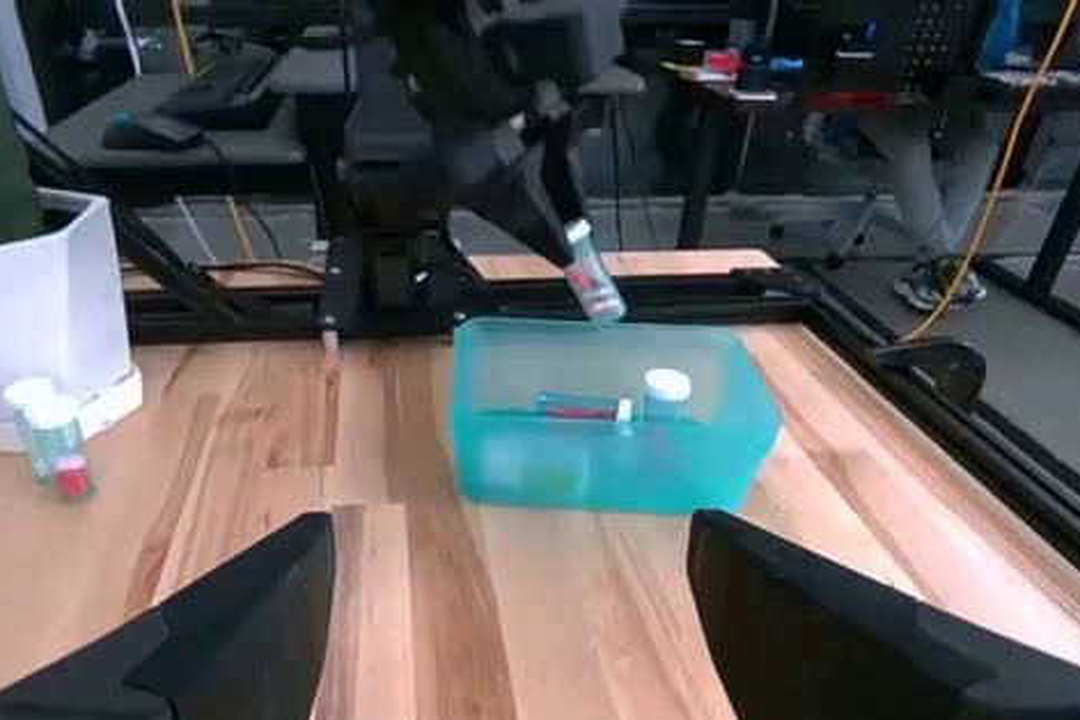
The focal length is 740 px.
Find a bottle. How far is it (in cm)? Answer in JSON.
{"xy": [585, 274], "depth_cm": 42.2}
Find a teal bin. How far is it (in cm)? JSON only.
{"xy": [656, 462], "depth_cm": 41.0}
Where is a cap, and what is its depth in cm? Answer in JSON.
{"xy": [668, 381], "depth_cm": 43.7}
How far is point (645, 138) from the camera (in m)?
3.22
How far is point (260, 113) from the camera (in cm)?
100.6
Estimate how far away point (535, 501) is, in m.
0.43
